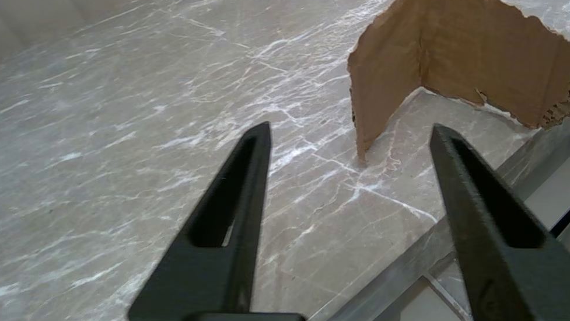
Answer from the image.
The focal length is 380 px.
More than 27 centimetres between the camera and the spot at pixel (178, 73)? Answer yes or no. yes
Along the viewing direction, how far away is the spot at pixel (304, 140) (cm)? 23 centimetres
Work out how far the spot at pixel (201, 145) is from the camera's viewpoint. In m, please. 0.26 metres
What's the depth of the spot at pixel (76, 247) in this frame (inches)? 9 inches
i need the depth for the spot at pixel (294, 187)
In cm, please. 20 centimetres
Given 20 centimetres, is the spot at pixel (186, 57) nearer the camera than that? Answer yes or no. no
